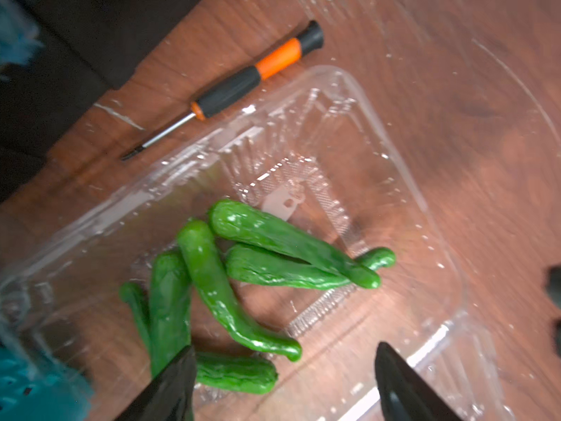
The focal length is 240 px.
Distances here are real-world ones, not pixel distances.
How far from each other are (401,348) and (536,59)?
0.800 ft

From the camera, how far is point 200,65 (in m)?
0.157

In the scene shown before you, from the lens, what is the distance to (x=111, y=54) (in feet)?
0.429

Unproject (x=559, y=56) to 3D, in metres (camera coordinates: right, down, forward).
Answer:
(0.233, -0.120, 0.188)

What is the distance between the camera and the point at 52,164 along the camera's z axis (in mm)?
146

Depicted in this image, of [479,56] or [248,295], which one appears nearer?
[248,295]

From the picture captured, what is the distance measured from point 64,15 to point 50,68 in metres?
0.026

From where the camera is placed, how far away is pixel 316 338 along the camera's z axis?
6.26 inches

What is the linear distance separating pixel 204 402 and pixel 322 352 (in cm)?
8.1

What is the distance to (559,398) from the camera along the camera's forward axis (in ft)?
0.594

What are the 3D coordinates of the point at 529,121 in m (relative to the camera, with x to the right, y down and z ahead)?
(0.202, -0.068, 0.183)

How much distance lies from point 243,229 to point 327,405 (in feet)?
0.424

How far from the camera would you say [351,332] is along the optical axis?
162 mm

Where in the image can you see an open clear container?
[360,99]

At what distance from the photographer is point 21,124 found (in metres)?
0.123

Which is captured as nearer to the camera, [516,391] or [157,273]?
[157,273]

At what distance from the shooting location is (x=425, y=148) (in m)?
0.173
